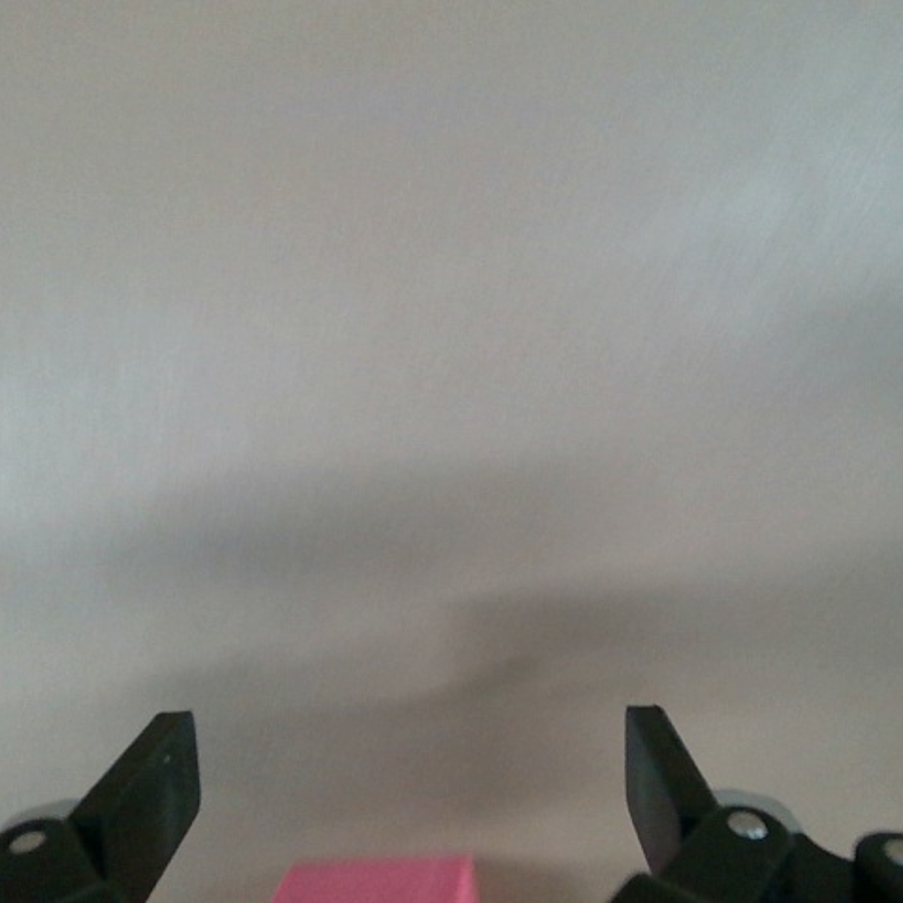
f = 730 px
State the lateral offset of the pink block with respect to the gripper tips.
0.5 inches to the left
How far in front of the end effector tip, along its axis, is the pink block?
2.1 inches
